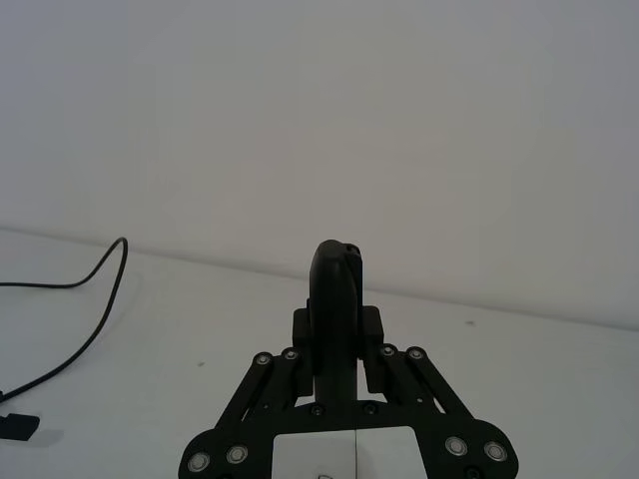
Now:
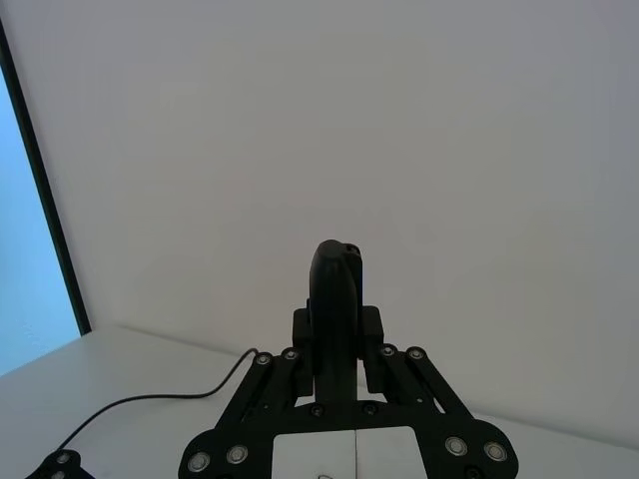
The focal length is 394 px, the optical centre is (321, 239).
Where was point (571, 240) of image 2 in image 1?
[435, 121]
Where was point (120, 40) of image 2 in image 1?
out of view
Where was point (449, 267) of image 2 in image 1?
[329, 147]
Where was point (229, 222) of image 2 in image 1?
[98, 93]
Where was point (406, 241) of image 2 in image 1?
[289, 119]
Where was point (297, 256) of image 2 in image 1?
[177, 135]
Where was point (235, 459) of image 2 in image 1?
on the gripper
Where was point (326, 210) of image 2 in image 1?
[208, 82]
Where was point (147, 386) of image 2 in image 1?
[3, 274]
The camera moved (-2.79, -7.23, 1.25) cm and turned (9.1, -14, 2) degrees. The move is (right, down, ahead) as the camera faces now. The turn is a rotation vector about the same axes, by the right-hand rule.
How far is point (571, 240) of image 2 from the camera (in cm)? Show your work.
Match in image 1: (435, 121)
Lens distortion: small
With the camera's turn undone = (435, 121) rotated by (-9.1, 14, -2) degrees = (539, 172)
Parallax in y = 172 - 240 = -68 px
Pixels from centre = 172 - 239 = -67 px
Depth = (focal length * move down - pixels from centre * move ahead) / parallax = (394 * (-7.23) - (-67) * 1.25) / (-68) = (-2848.62 - (-83.75)) / (-68) = -2764.87 / (-68) = 40.7 cm
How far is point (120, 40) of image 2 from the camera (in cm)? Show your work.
Match in image 1: out of view, so can't triangulate
Estimated depth ~ 57.4 cm
